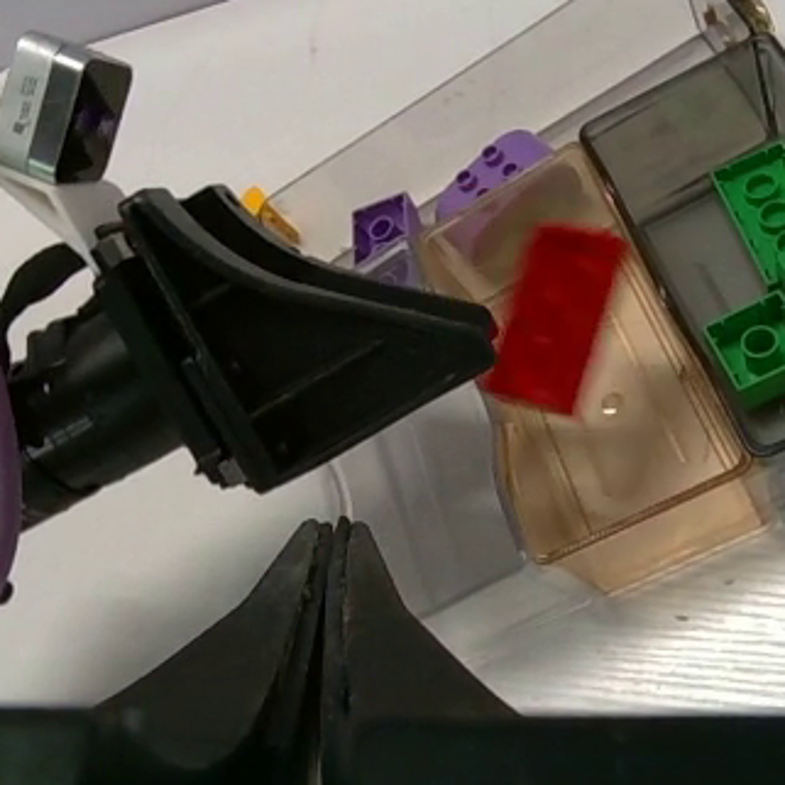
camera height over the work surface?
14.4 inches

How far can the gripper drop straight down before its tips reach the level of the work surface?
9.6 inches

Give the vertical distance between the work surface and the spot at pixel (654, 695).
0.0 inches

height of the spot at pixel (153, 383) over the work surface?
6.4 inches

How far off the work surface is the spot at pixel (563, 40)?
1.7 inches

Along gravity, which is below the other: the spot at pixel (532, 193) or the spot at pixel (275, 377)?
The spot at pixel (532, 193)

